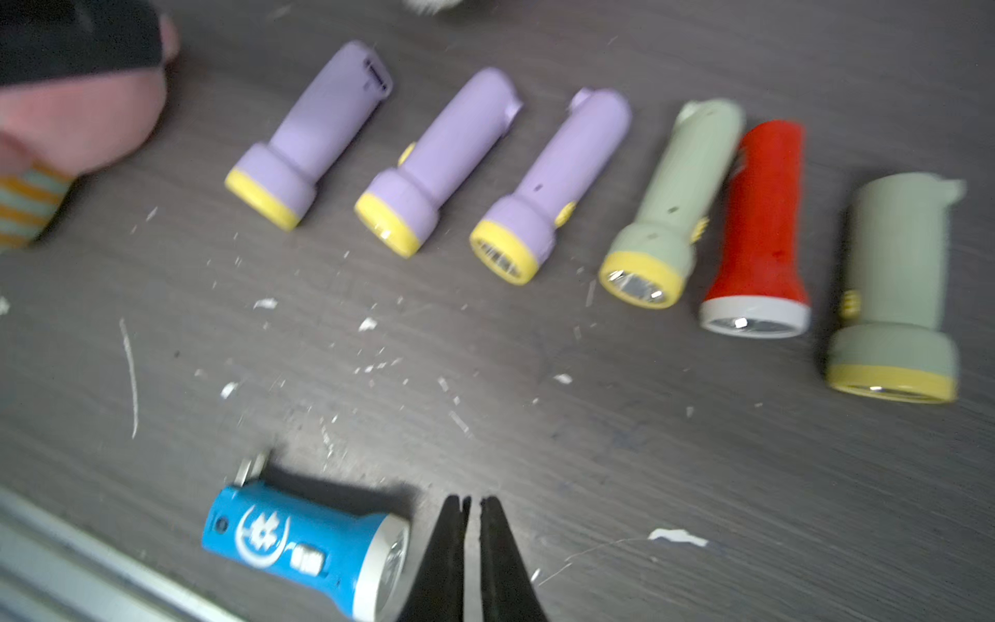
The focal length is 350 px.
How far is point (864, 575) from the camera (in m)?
0.20
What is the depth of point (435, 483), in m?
0.23
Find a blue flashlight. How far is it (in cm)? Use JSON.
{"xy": [340, 553], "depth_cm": 18.8}
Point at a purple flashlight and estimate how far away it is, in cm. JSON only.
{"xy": [274, 175], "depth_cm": 21.3}
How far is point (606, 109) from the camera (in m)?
0.21
